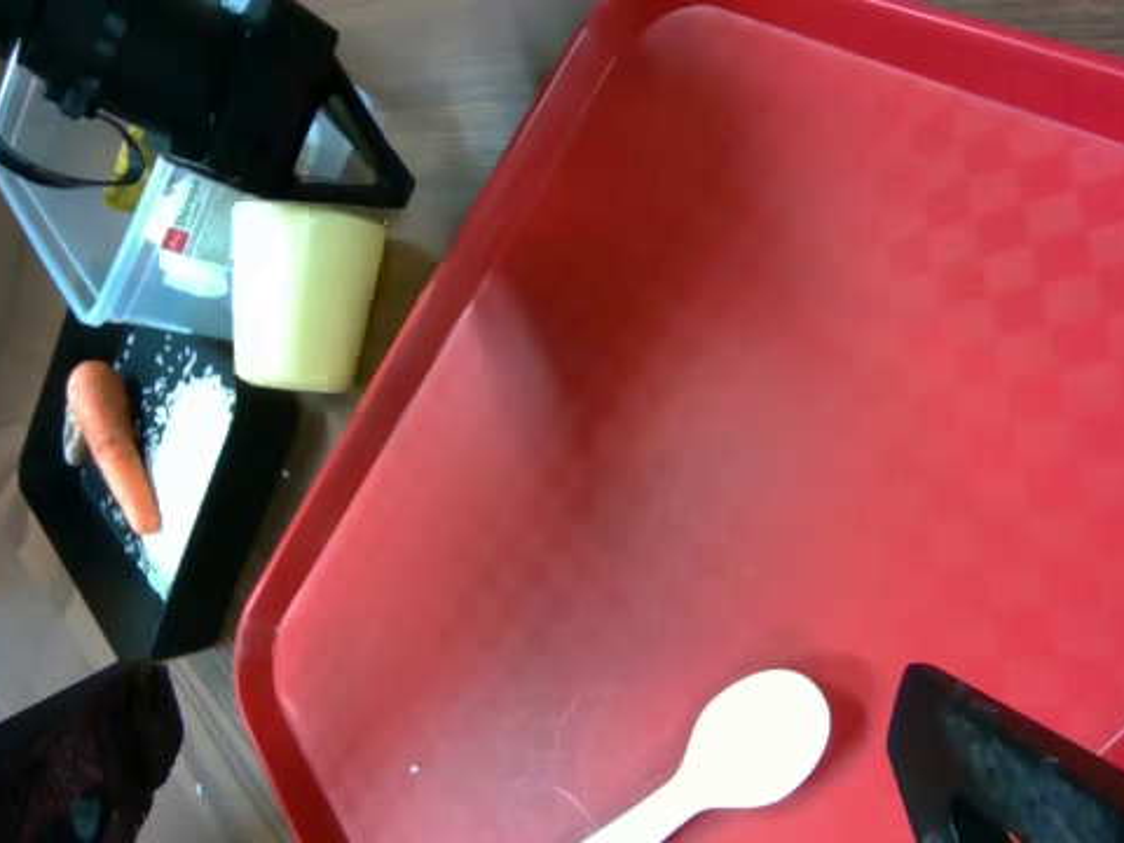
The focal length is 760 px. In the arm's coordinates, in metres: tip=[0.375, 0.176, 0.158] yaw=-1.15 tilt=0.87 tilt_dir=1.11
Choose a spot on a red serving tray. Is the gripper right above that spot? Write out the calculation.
Red serving tray: pixel (823, 410)
Spot straight below the gripper: (859, 630)
Offset right in the image ~ -0.006 m
Offset up in the image ~ 0.067 m
Image right, in the arm's axes = (cos(yaw), sin(yaw)) = (cos(-1.15), sin(-1.15)) = (0.408, -0.913)
Image up, in the arm's axes = (-sin(yaw), cos(yaw)) = (0.913, 0.408)
Move = offset right * image right + offset up * image up = -0.006 * (0.408, -0.913) + 0.067 * (0.913, 0.408) = (0.059, 0.033) m
New position = tip + move = (0.375, 0.176) + (0.059, 0.033) = (0.434, 0.209) m
Length of the move = sqrt(0.059**2 + 0.033**2) = 0.068 m
Lined up (within 0.02 m)? 0.068 >= 0.02, so no
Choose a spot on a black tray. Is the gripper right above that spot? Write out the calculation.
Black tray: pixel (218, 542)
Spot straight below the gripper: (859, 630)
Offset right in the image ~ -0.328 m
Offset up in the image ~ 0.032 m
Image right, in the arm's axes = (cos(yaw), sin(yaw)) = (cos(-1.15), sin(-1.15)) = (0.408, -0.913)
Image up, in the arm's axes = (-sin(yaw), cos(yaw)) = (0.913, 0.408)
Move = offset right * image right + offset up * image up = -0.328 * (0.408, -0.913) + 0.032 * (0.913, 0.408) = (-0.105, 0.313) m
New position = tip + move = (0.375, 0.176) + (-0.105, 0.313) = (0.270, 0.489) m
Length of the move = sqrt((-0.105)**2 + 0.313**2) = 0.330 m
Lined up (within 0.02 m)? 0.330 >= 0.02, so no
